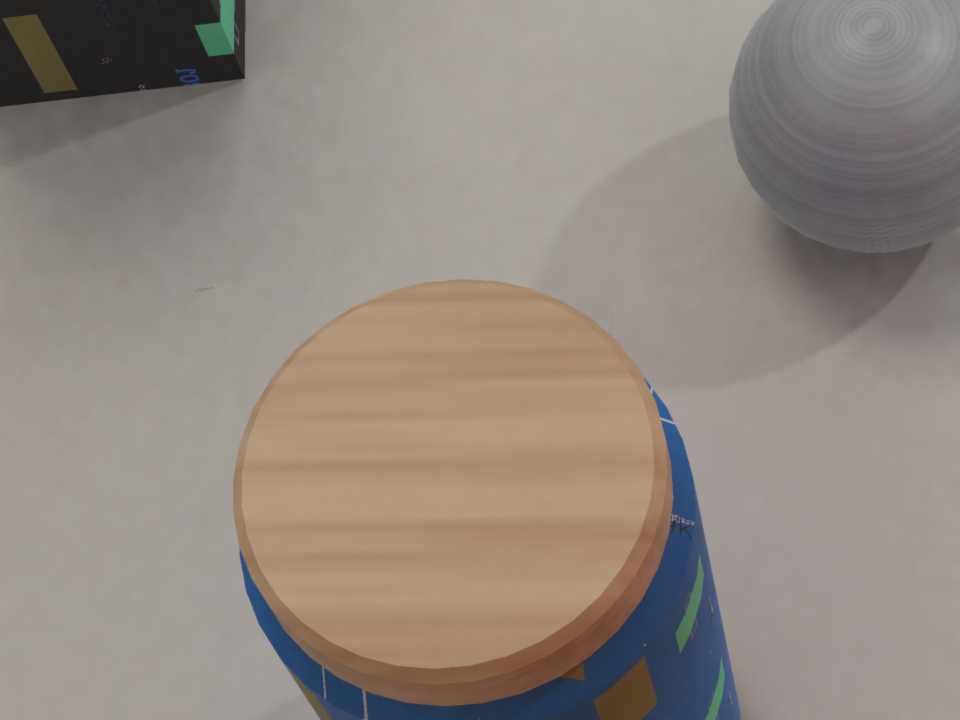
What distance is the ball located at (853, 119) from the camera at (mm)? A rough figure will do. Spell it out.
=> five hundred sixty-one millimetres
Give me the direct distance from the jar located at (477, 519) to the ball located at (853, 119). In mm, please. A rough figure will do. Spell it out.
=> one hundred seventy-two millimetres
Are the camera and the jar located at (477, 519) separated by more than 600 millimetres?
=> no
